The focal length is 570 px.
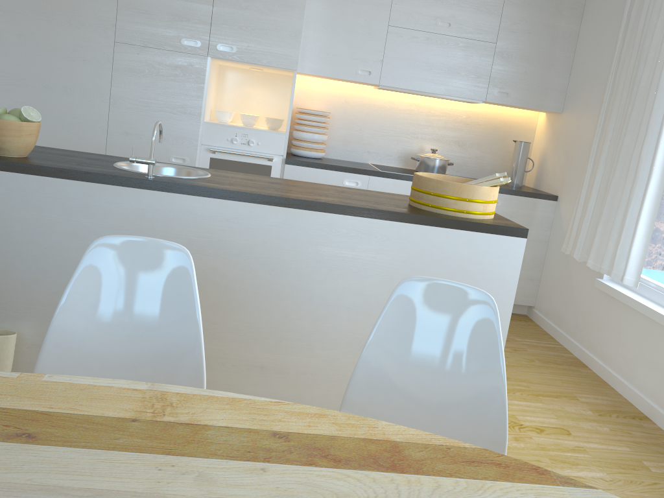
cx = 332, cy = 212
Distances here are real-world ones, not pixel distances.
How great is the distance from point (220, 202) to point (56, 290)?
713 millimetres

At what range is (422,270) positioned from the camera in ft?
7.57

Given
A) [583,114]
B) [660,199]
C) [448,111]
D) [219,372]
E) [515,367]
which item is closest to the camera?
[219,372]

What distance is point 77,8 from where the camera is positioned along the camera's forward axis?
369 cm

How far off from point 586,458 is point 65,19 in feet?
12.6

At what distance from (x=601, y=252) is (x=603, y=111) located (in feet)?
3.04

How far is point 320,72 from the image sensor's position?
13.4 feet

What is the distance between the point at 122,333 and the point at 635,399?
2769 mm

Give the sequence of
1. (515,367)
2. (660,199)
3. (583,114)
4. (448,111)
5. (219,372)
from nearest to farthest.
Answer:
(219,372), (660,199), (515,367), (583,114), (448,111)

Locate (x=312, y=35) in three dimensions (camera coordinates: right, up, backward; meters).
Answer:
(-0.14, 1.24, -4.04)

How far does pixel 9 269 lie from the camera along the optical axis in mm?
2164

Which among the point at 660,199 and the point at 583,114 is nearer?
the point at 660,199

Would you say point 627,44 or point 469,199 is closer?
point 469,199

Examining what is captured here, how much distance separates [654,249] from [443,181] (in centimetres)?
164

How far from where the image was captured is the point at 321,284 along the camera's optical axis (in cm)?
228

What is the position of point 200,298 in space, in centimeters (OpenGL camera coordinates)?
(-52, -34, -225)

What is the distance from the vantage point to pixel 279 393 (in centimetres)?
235

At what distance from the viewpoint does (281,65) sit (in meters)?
3.86

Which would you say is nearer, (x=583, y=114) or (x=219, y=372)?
(x=219, y=372)

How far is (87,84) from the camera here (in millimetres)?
3775

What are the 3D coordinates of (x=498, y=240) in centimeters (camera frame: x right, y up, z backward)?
(67, -11, -231)

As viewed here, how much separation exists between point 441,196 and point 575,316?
1947 millimetres

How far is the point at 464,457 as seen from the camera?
101 centimetres
